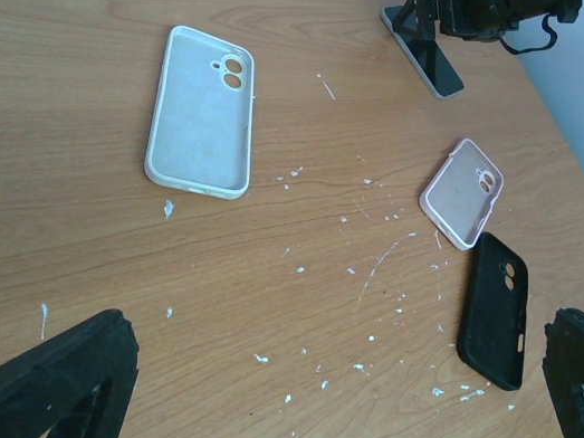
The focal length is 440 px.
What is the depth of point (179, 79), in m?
0.353
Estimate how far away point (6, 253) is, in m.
0.240
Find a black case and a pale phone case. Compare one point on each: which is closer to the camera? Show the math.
Black case: at (491, 329), depth ~ 42.4 cm
Pale phone case: at (199, 139), depth ~ 33.9 cm
Compare the depths: 33.9 < 42.4
Answer: pale phone case
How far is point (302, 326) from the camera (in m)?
0.320
